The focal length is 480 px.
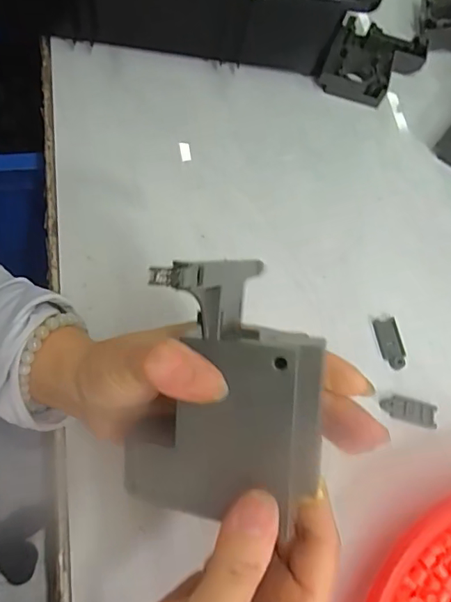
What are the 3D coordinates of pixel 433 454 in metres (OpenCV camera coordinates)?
(0.130, 0.095, 0.331)

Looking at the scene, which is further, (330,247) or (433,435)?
(330,247)

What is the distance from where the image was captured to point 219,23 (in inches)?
14.82

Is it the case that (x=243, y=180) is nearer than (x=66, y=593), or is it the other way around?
(x=66, y=593)

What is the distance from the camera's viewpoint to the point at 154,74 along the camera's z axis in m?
0.412

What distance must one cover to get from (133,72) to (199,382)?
0.333 metres

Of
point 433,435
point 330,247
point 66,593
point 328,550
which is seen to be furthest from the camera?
point 330,247

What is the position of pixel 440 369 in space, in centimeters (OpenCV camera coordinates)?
(14.6, 4.5, 35.8)

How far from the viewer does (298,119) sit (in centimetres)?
40.2

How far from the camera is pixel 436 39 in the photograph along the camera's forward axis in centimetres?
44.7

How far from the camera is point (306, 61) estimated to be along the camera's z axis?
416 mm

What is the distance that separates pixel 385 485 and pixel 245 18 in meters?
0.347

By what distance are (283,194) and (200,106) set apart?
0.106m

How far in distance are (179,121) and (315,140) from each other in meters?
0.114

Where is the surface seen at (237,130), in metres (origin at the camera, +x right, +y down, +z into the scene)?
(0.008, -0.143, 0.395)

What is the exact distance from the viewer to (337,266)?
36.8cm

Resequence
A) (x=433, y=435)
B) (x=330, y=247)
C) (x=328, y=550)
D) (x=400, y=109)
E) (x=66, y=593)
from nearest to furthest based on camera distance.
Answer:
(x=328, y=550)
(x=66, y=593)
(x=433, y=435)
(x=330, y=247)
(x=400, y=109)

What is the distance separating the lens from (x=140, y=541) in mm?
289

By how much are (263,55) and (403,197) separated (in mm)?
169

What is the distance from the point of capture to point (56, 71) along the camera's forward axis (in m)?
0.400

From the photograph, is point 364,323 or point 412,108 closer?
point 364,323

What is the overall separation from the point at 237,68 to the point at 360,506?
353 millimetres

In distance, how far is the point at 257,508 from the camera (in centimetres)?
18.9
